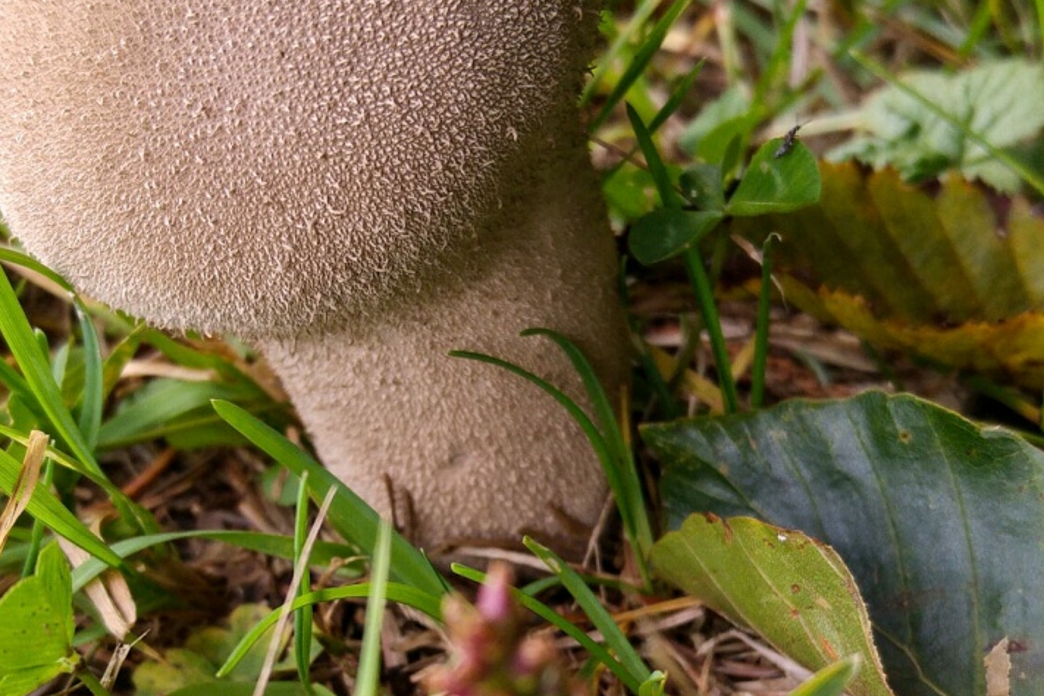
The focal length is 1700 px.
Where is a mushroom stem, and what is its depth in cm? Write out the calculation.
Pixel: (476, 410)
Endpoints: (381, 510), (601, 200)
Size in pixels = sqrt((601 - 381)^2 + (510 - 200)^2) = 380 px
Actual size ≈ 4.1 cm
Distance = focal length * actual size / size in pixels = 1700 * 4.1 / 380 = 18.3 cm
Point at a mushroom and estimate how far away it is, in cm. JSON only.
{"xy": [323, 97], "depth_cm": 14.7}
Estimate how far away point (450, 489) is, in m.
0.190
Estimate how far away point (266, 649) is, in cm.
18.3
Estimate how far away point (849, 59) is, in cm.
24.2
